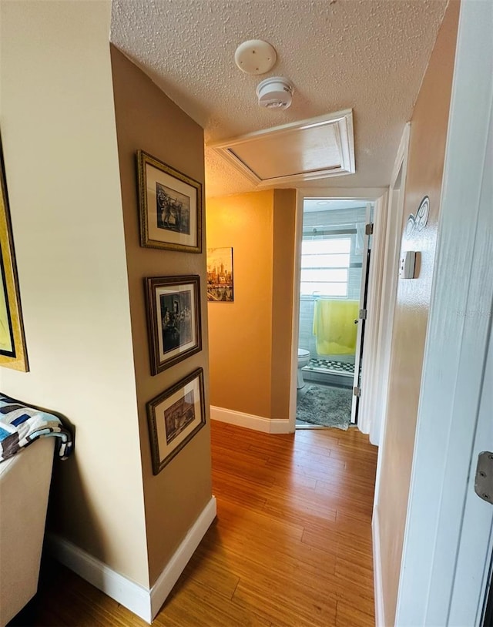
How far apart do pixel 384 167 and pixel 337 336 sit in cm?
241

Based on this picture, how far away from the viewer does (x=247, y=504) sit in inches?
66.0

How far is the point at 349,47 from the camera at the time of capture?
0.81 meters

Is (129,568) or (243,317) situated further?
(243,317)

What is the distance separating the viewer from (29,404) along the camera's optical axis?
4.06ft

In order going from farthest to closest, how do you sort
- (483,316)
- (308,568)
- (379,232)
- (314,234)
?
1. (314,234)
2. (379,232)
3. (308,568)
4. (483,316)

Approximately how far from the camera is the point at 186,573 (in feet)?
4.16

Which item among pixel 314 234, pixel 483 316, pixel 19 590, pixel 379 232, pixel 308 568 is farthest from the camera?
pixel 314 234

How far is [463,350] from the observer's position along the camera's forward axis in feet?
1.74

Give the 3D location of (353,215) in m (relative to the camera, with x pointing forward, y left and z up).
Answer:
(3.34, -1.37, 1.26)

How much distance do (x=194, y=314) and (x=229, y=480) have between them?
1348mm

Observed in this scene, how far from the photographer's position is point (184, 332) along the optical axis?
1.21 m

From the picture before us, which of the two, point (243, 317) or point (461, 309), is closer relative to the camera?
point (461, 309)

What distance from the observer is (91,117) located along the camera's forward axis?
86cm

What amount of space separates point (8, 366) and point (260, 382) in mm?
1786

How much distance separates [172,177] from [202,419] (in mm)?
1187

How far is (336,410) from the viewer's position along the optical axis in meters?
2.89

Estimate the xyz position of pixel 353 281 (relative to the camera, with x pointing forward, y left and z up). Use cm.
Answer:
(349, -144, 43)

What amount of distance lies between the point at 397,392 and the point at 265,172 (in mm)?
1584

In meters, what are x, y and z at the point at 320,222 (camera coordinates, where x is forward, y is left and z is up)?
(3.49, -0.99, 1.23)

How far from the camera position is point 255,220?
7.34 ft

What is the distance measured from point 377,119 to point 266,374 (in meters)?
1.94

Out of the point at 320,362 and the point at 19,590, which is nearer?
the point at 19,590
